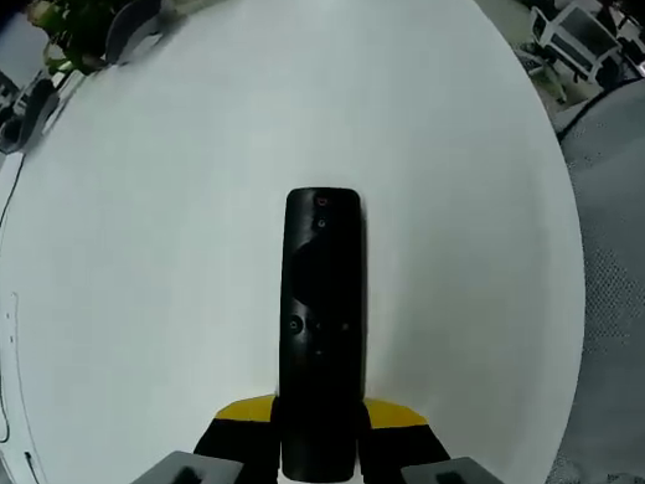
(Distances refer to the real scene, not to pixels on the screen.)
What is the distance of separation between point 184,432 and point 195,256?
0.363 feet

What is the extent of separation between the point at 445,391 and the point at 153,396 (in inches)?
6.91

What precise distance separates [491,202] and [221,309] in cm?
17.2

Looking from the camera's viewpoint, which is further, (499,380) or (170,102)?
(170,102)

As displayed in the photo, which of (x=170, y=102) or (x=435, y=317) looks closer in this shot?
(x=435, y=317)

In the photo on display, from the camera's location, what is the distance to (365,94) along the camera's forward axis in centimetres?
16.4

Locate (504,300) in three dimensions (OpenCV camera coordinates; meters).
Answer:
(0.105, 0.031, 0.122)

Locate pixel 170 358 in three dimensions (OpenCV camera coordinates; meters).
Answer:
(-0.091, 0.066, 0.125)

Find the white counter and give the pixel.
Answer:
(161,259)

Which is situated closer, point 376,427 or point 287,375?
point 376,427

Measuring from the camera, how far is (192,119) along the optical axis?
6.67 inches

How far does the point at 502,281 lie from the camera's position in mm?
125

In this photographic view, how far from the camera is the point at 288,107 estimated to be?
164 millimetres

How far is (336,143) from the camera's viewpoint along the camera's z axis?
0.503 ft

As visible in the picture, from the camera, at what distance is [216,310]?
13.1 cm

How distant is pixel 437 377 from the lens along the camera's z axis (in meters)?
0.114

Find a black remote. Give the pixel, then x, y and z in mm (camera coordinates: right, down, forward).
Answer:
(321, 322), at (0, 33, 106)

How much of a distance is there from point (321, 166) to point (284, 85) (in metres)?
0.083

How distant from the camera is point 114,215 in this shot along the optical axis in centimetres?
15.3
